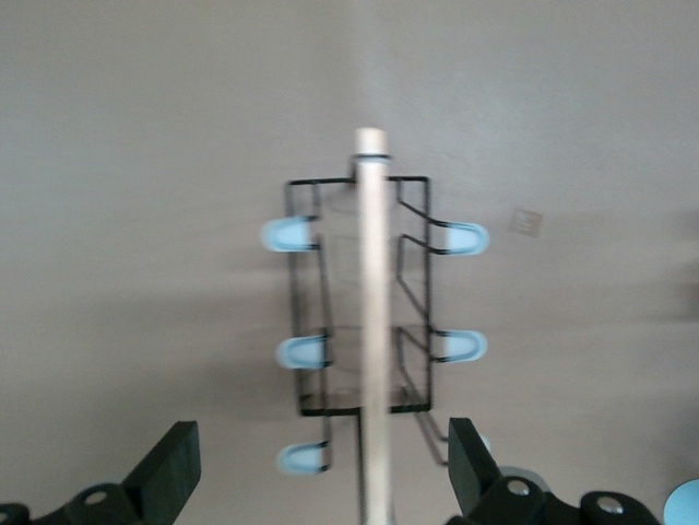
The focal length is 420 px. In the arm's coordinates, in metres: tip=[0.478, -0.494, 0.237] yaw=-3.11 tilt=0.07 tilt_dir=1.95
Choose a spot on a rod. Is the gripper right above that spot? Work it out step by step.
Rod: at (371, 329)
Where the gripper would land: (336, 293)
Offset right in the image: about 0.024 m
Offset up in the image: about 0.016 m (as if seen from straight overhead; perspective puts the point's pixel below the landing spot)
Image right, in the arm's axes = (cos(yaw), sin(yaw)) = (cos(-3.11), sin(-3.11)) = (-1.000, -0.032)
Image up, in the arm's axes = (-sin(yaw), cos(yaw)) = (0.032, -1.000)
Move = offset right * image right + offset up * image up = 0.024 * (-1.000, -0.032) + 0.016 * (0.032, -1.000) = (-0.023, -0.017) m
Goal = tip + move = (0.478, -0.494) + (-0.023, -0.017) = (0.455, -0.511) m
Length of the move = sqrt((-0.023)^2 + (-0.017)^2) = 0.029 m
Lined up (within 0.02 m)? 0.029 >= 0.02, so no
